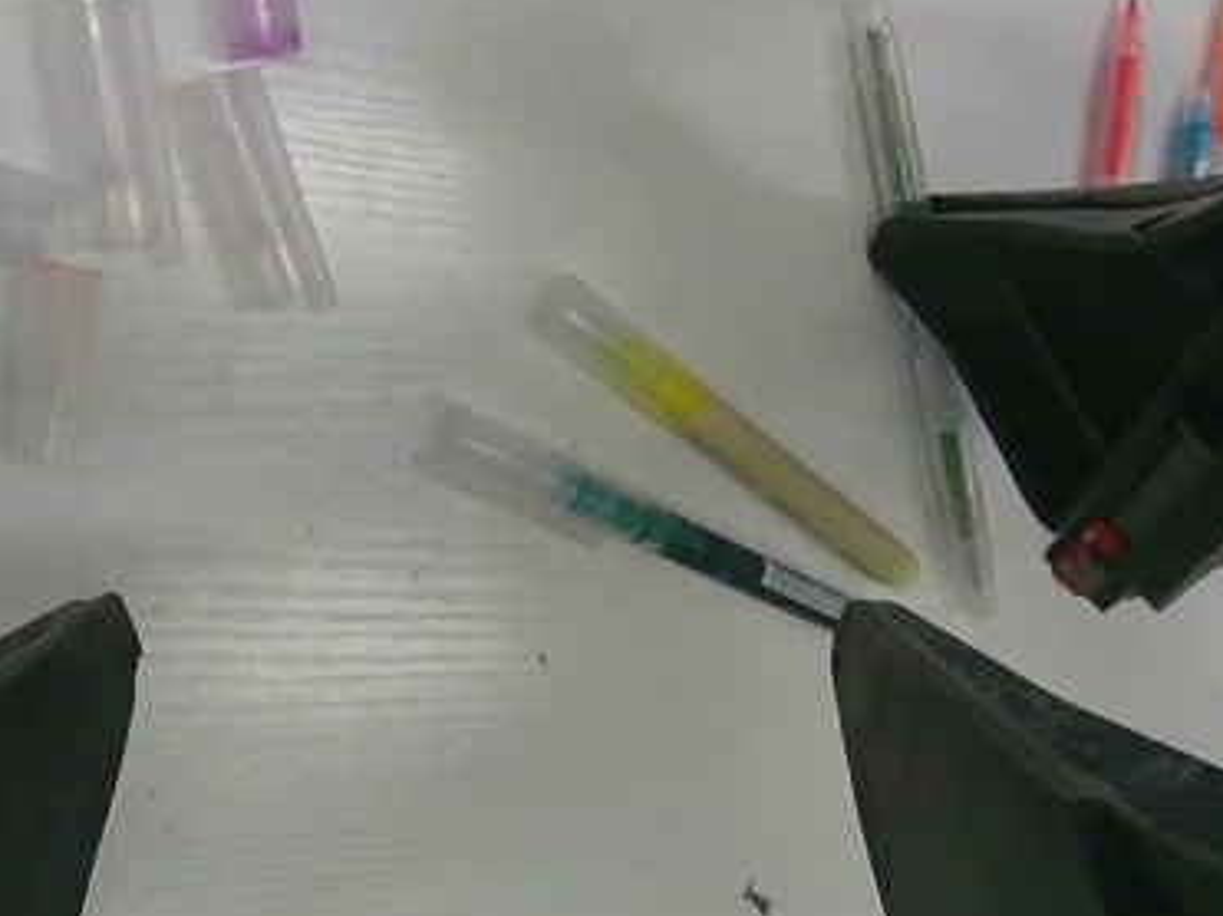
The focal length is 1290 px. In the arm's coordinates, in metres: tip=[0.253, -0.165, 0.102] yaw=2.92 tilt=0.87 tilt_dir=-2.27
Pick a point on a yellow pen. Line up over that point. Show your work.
Yellow pen: pixel (723, 433)
Where the gripper would land: (250, 508)
Offset right in the image: about 0.100 m
Offset up in the image: about 0.008 m
Image right, in the arm's axes = (cos(yaw), sin(yaw)) = (cos(2.92), sin(2.92)) = (-0.976, 0.220)
Image up, in the arm's axes = (-sin(yaw), cos(yaw)) = (-0.220, -0.976)
Move = offset right * image right + offset up * image up = 0.100 * (-0.976, 0.220) + 0.008 * (-0.220, -0.976) = (-0.099, 0.014) m
New position = tip + move = (0.253, -0.165) + (-0.099, 0.014) = (0.154, -0.151) m
Distance to move = sqrt((-0.099)^2 + 0.014^2) = 0.100 m
Lined up already (within 0.02 m)? 0.100 >= 0.02, so no
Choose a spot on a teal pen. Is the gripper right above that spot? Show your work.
Teal pen: pixel (624, 515)
Where the gripper would land: (250, 508)
Offset right in the image: about 0.076 m
Offset up in the image: about -0.007 m
Image right, in the arm's axes = (cos(yaw), sin(yaw)) = (cos(2.92), sin(2.92)) = (-0.976, 0.220)
Image up, in the arm's axes = (-sin(yaw), cos(yaw)) = (-0.220, -0.976)
Move = offset right * image right + offset up * image up = 0.076 * (-0.976, 0.220) + (-0.007) * (-0.220, -0.976) = (-0.073, 0.024) m
New position = tip + move = (0.253, -0.165) + (-0.073, 0.024) = (0.180, -0.141) m
Distance to move = sqrt((-0.073)^2 + 0.024^2) = 0.077 m
Lined up (within 0.02 m)? 0.077 >= 0.02, so no
